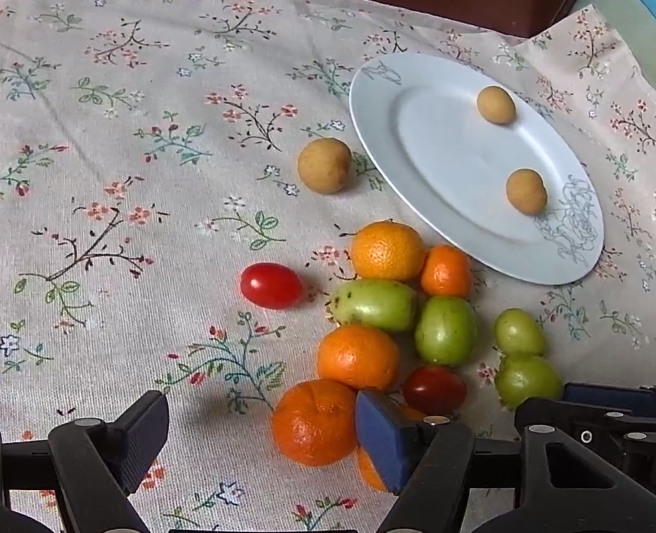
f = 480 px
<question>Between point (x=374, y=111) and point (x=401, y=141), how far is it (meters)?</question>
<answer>around 0.025 meters</answer>
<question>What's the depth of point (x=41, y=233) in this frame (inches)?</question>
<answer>around 7.4 inches</answer>
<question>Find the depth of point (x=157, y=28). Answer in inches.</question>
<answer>around 11.6 inches</answer>
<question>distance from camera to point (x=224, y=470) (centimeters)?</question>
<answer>around 16.3 centimeters</answer>
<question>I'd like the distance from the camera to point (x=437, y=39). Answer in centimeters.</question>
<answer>around 41.3 centimeters</answer>
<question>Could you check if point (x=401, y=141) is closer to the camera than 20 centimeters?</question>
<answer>no</answer>
